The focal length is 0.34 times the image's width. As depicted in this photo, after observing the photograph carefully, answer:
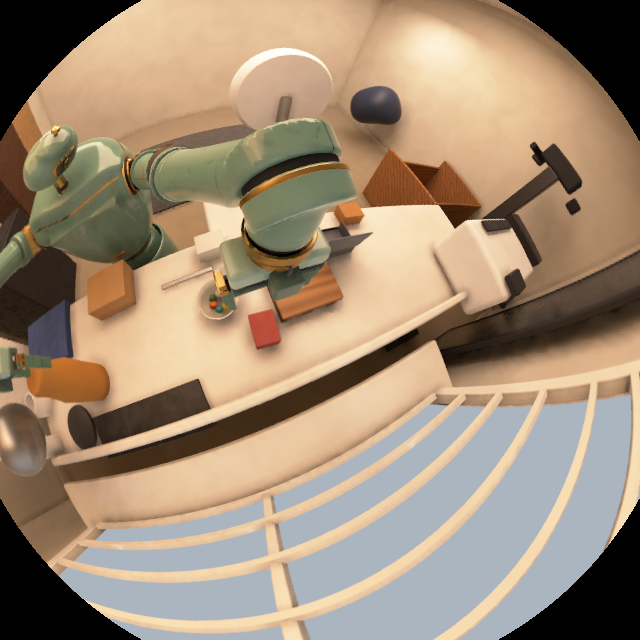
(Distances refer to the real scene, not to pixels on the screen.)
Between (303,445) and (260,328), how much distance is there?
0.352 meters

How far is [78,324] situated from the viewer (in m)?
0.431

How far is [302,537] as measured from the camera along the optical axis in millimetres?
286

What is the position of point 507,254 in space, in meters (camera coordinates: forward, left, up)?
(0.713, -0.848, 0.296)

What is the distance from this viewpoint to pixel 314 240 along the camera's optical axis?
0.187m

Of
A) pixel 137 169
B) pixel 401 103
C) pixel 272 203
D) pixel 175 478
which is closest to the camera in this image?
pixel 272 203

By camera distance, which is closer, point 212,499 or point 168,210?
point 212,499

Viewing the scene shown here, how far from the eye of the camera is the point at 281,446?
1.778 feet

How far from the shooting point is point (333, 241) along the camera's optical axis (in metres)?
0.568

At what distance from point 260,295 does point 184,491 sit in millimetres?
654

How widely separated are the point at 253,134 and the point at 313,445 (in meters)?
0.665

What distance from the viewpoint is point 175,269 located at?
58.4 cm

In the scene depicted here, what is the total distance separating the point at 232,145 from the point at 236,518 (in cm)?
73.0

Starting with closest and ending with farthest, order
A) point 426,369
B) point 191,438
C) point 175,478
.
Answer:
point 175,478 → point 426,369 → point 191,438

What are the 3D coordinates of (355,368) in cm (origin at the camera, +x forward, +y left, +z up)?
(144.1, -23.8, -32.5)

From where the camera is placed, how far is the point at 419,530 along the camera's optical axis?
21.1cm

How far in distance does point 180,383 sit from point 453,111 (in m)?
3.015

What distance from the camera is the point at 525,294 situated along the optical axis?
1493mm

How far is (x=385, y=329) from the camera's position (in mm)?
722

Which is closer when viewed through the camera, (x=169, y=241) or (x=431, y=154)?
(x=169, y=241)

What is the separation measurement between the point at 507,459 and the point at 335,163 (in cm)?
45.3

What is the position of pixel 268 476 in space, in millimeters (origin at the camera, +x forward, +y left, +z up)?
(506, 146, -445)

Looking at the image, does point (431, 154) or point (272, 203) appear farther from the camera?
point (431, 154)
